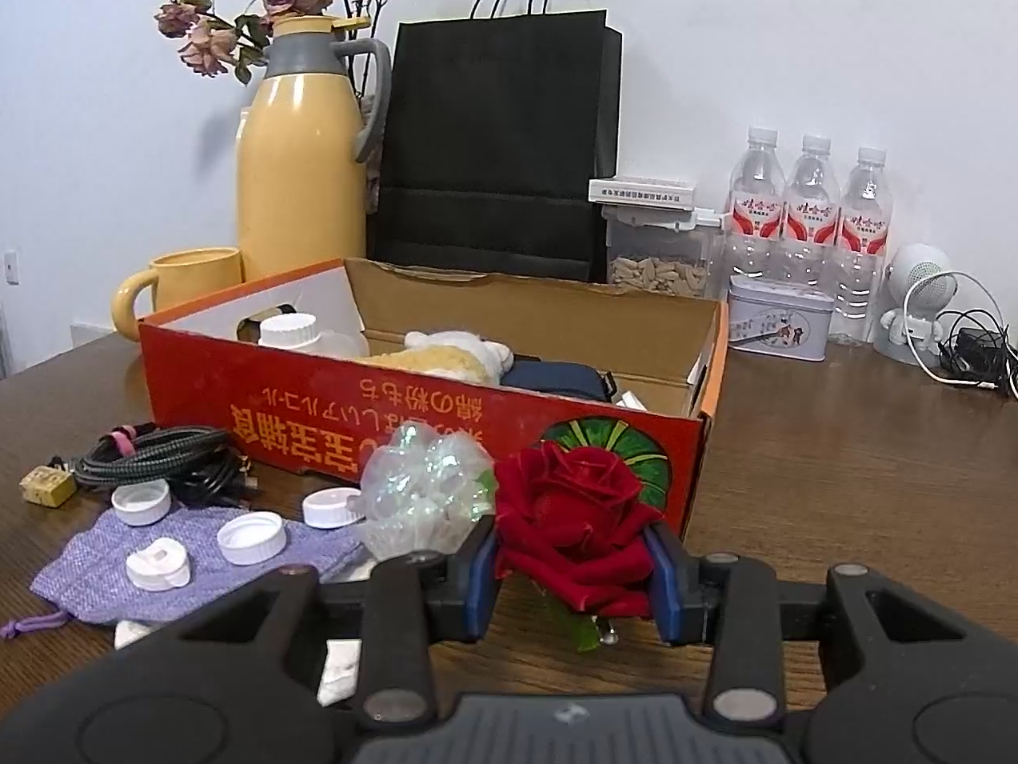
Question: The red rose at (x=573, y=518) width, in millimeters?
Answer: About 33 millimeters.

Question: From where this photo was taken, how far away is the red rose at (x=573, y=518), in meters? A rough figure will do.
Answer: About 0.13 meters.

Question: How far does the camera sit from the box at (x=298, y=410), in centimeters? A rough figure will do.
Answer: About 27 centimeters.

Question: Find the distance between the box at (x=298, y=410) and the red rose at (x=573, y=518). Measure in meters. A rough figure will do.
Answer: About 0.19 meters.

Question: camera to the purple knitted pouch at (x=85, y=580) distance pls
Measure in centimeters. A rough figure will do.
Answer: About 17 centimeters.

